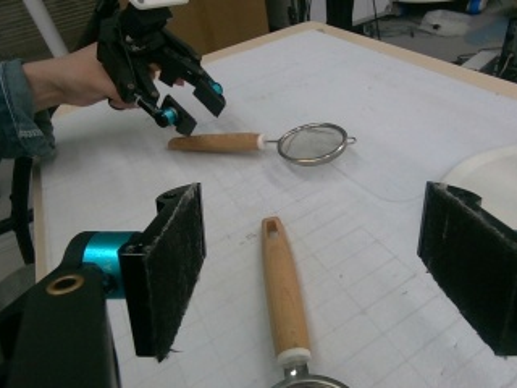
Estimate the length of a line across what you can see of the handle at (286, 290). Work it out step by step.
True size ≈ 2.2 cm
Edges: (267, 294), (300, 288)
Apparent size = sqrt((300 - 267)^2 + (294 - 288)^2) = 34 px
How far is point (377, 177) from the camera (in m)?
0.327
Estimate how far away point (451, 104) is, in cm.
40.4
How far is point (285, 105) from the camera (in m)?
0.461
